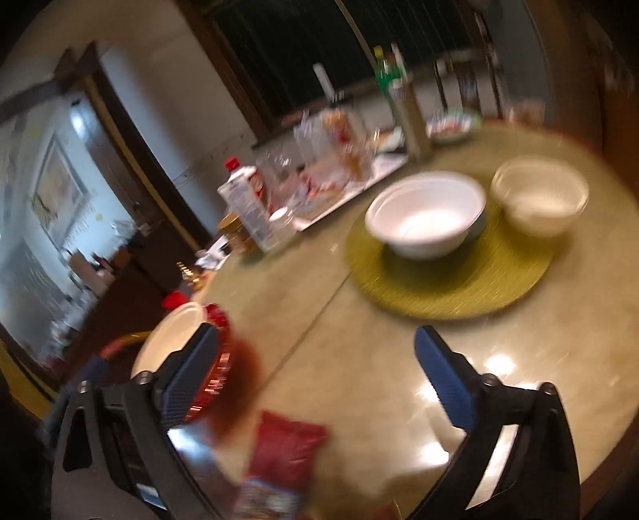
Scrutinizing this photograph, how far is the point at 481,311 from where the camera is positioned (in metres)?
0.203

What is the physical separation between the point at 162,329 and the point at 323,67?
1675 millimetres

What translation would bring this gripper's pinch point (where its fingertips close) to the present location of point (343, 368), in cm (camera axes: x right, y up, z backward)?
(2.8, -8.2, -12.5)

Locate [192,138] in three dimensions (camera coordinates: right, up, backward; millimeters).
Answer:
(-901, 888, -1463)

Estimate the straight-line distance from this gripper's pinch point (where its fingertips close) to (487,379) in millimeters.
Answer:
88

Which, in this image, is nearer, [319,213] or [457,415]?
[457,415]

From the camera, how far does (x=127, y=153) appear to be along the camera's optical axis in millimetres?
1175

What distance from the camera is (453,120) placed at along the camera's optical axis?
55.9cm

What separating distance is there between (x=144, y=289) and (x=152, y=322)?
0.182 m

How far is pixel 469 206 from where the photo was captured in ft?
0.831

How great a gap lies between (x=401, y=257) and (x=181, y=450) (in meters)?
0.413

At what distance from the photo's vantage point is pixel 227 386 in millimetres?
297

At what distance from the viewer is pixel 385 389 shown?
0.214 metres

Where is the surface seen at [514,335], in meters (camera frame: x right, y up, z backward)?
(0.199, -0.074, -0.180)

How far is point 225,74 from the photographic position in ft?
3.836

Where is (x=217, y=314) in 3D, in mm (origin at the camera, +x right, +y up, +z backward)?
(-125, -67, -288)

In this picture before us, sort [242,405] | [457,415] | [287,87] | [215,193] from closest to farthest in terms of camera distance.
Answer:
[457,415] → [242,405] → [287,87] → [215,193]

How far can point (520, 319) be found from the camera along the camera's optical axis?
186 millimetres

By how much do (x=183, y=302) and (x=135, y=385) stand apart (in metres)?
0.511

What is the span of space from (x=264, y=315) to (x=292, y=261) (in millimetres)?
123

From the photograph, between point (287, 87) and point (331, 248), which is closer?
point (331, 248)

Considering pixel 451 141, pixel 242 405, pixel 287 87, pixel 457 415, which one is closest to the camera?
pixel 457 415

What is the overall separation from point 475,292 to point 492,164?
356mm

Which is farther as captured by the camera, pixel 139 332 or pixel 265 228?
pixel 139 332

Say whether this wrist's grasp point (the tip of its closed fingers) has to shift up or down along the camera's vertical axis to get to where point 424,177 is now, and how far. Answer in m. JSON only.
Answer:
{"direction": "up", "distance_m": 0.158}

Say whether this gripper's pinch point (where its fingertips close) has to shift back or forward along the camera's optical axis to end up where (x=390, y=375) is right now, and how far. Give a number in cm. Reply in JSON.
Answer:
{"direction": "forward", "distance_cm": 9.4}

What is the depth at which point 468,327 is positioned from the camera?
216mm
